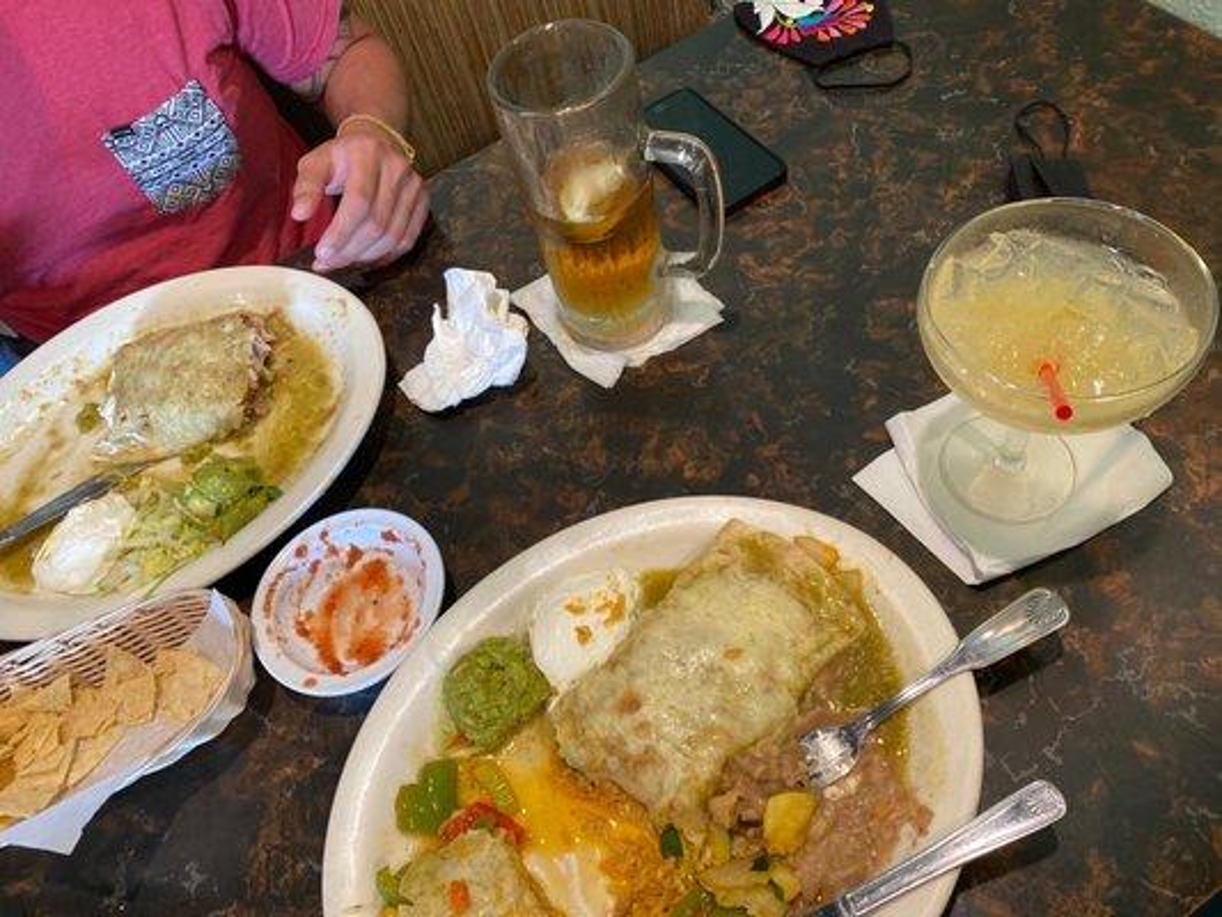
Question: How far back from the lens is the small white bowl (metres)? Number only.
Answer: 0.652

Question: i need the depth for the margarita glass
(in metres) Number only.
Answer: 0.573

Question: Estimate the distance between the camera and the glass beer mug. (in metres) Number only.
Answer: 0.660

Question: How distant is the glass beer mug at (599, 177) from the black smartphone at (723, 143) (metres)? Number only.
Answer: 0.158

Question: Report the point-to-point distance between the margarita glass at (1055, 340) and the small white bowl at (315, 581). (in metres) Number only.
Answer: 0.378

